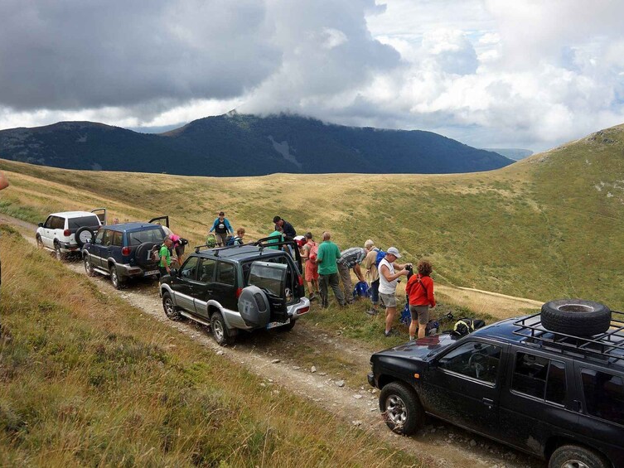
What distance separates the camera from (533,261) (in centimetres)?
5637

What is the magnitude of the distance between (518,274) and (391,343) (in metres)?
47.3

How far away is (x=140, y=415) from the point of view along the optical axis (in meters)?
4.14

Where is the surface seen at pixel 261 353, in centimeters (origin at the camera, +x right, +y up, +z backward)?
(-115, -268, -989)

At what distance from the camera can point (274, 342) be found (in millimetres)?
10517

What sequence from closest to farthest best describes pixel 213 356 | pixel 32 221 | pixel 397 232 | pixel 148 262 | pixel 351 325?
pixel 213 356
pixel 351 325
pixel 148 262
pixel 32 221
pixel 397 232

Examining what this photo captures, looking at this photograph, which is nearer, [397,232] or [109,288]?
[109,288]

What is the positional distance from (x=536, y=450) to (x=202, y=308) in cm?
742

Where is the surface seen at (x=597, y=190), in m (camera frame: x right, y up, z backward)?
(49.53, 7.51, -80.90)

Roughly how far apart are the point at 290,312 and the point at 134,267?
711 cm

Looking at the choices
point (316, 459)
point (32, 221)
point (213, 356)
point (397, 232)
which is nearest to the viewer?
point (316, 459)

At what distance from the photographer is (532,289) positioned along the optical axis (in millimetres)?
48905

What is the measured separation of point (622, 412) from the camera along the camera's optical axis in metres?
4.95

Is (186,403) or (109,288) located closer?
(186,403)

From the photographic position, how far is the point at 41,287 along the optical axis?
9.00 meters

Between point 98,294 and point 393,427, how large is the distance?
860 centimetres

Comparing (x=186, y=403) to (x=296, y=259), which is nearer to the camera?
(x=186, y=403)

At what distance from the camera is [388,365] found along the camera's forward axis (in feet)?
23.3

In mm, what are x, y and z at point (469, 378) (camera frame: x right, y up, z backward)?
(2172, -2004, -6311)

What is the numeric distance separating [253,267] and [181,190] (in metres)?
55.4

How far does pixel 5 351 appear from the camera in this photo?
491 cm

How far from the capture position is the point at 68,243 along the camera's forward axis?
59.4 feet

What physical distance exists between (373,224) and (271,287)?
49195 millimetres
